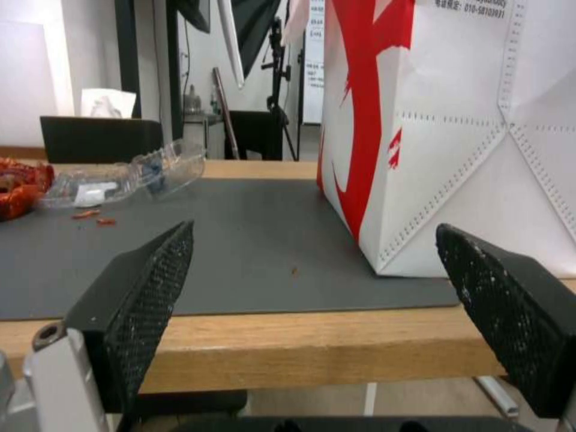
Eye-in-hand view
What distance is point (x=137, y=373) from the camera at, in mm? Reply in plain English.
Approximately 80 mm.

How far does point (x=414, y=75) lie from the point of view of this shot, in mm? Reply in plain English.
The depth is 206 mm.

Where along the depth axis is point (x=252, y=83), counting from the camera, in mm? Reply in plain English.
Point (x=252, y=83) sits about 2711 mm away.

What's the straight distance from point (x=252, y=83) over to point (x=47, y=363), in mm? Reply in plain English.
I get 2831 mm.

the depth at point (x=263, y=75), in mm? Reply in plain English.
It's about 2703 mm away.

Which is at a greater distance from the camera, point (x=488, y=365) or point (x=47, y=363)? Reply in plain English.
Point (x=488, y=365) lies farther out.

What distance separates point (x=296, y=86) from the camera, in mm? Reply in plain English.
I'd say 2627 mm.

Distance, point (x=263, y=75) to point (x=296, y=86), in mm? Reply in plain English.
I'd say 330 mm.

